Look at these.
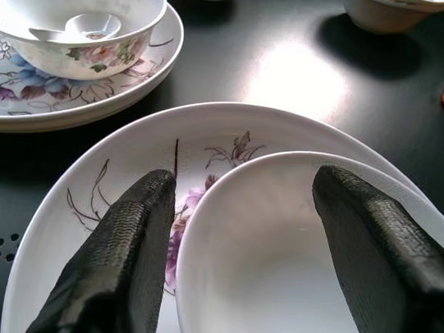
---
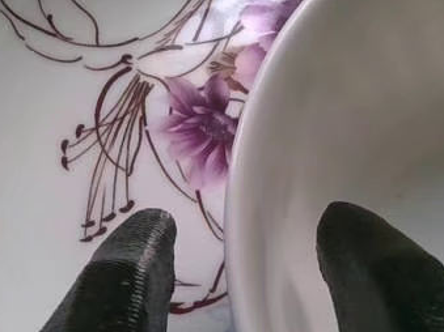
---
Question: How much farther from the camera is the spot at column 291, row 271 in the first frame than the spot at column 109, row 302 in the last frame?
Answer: 10.4 cm

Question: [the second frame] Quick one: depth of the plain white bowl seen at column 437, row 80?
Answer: 12.0 cm

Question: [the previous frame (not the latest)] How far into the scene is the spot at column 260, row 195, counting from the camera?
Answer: 16.6 cm

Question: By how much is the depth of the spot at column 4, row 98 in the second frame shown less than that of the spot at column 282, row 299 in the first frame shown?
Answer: 3.9 cm

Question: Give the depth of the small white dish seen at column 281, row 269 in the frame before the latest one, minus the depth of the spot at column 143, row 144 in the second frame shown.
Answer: 3.6 cm

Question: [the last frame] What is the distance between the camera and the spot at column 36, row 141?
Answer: 12.9 cm

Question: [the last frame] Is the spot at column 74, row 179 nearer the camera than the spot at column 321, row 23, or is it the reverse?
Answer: The spot at column 321, row 23

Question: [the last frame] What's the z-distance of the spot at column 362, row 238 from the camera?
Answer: 8.7 cm

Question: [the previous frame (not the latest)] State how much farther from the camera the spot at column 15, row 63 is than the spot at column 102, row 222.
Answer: 18.9 cm

